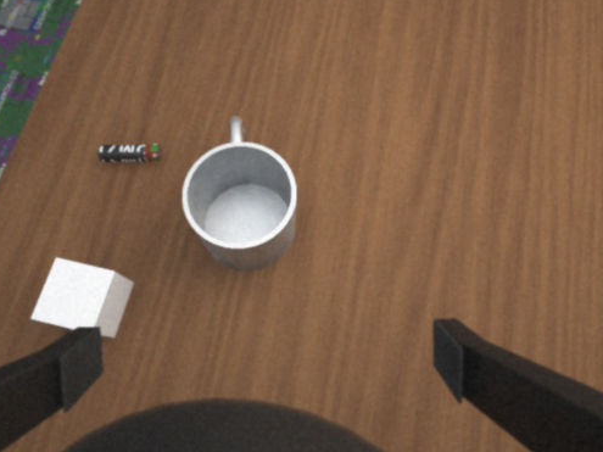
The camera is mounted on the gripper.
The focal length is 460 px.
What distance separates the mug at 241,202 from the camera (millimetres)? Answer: Roughly 388 mm.
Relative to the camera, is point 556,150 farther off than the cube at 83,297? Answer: Yep.
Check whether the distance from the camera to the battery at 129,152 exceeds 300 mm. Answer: Yep.
